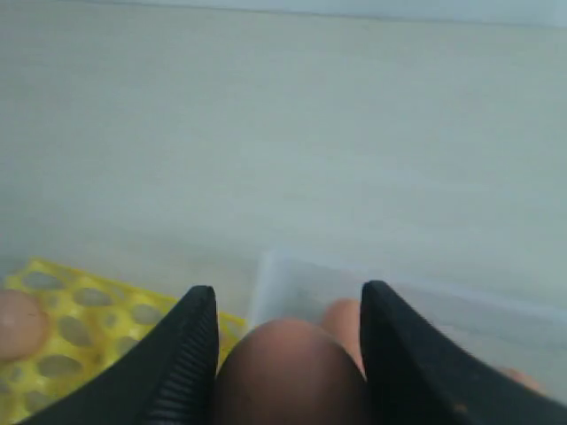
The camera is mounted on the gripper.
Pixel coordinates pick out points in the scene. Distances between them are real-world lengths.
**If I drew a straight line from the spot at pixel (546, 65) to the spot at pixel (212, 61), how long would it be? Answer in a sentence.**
distance from the spot at pixel (546, 65) to the spot at pixel (212, 61) is roughly 30 centimetres

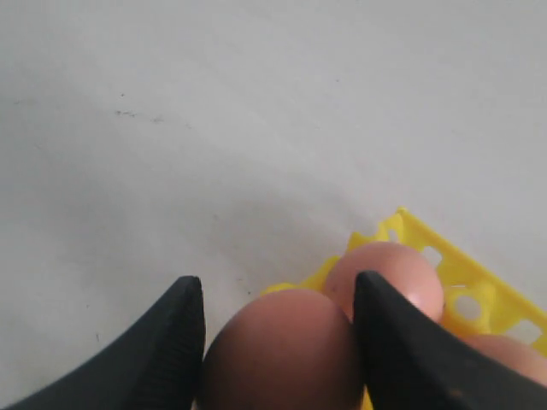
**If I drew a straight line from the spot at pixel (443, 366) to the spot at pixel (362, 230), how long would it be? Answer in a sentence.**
distance from the spot at pixel (443, 366) to the spot at pixel (362, 230) is roughly 17 centimetres

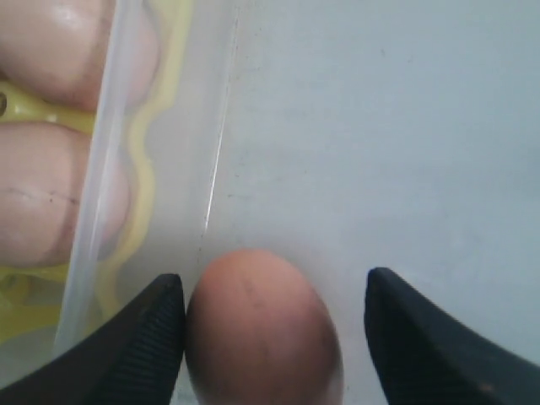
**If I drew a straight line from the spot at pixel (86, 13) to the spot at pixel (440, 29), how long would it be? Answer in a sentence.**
distance from the spot at pixel (86, 13) to the spot at pixel (440, 29) is roughly 11 centimetres

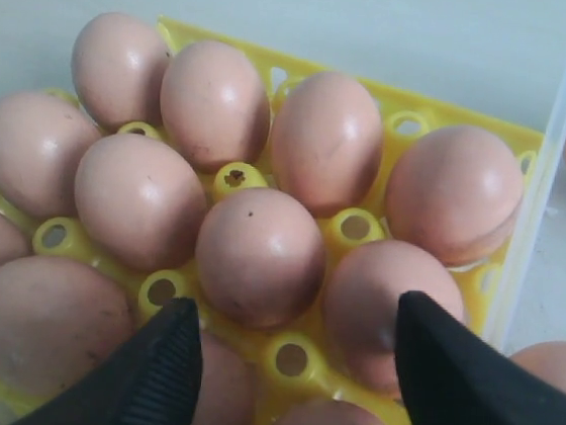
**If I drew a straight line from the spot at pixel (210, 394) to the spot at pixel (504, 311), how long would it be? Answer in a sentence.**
distance from the spot at pixel (210, 394) to the spot at pixel (504, 311) is roughly 12 centimetres

